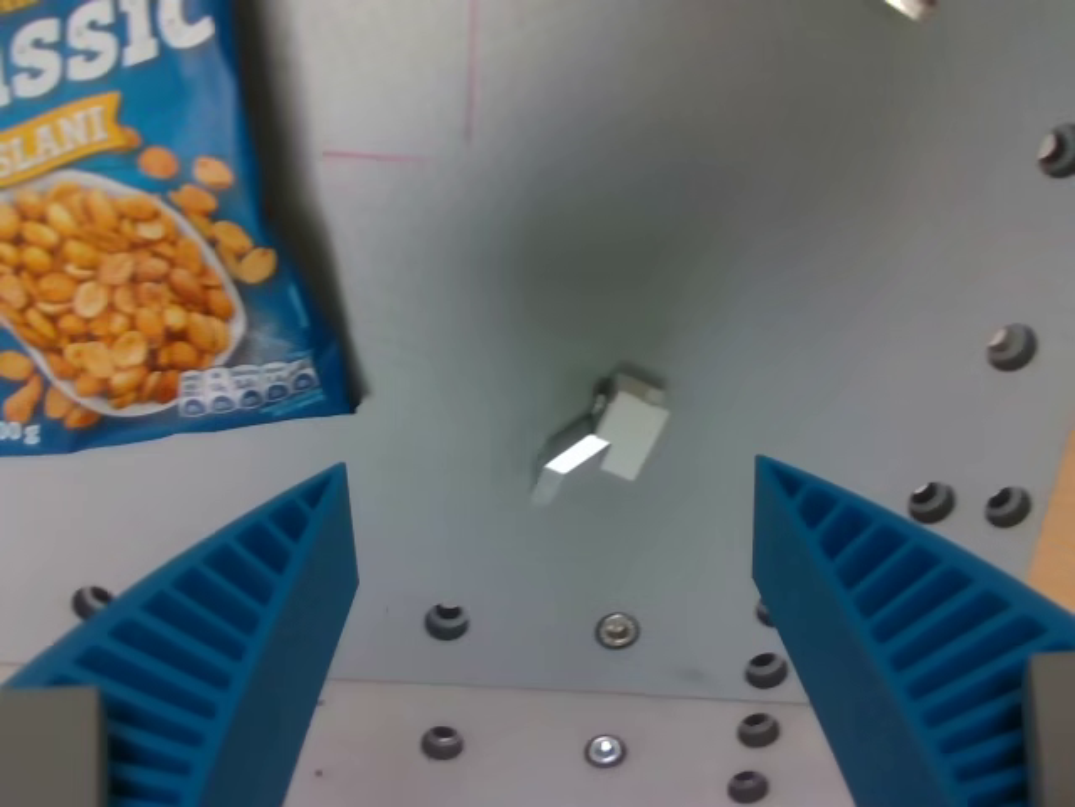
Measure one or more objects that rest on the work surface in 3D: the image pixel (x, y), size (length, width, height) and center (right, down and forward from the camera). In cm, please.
small white block: [632, 422]; [3.1, 2.1, 2.3]; [3.1, 0.7, 36.8] cm

